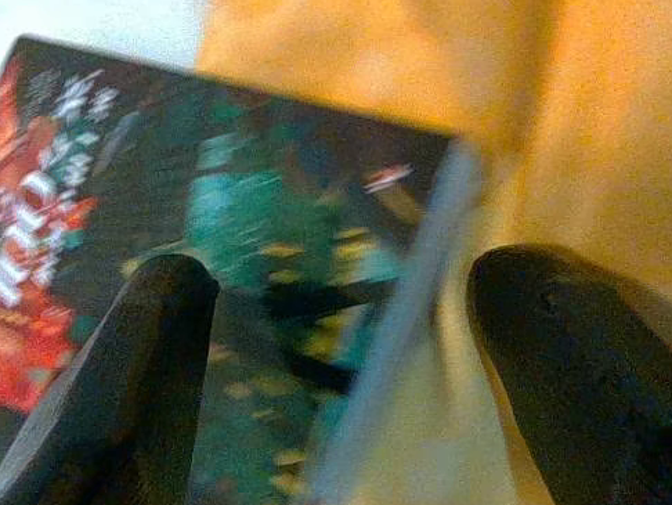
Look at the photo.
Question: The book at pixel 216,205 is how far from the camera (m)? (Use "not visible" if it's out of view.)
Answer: Somewhere near 0.123 m.

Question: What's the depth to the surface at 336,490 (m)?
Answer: Around 0.100 m.

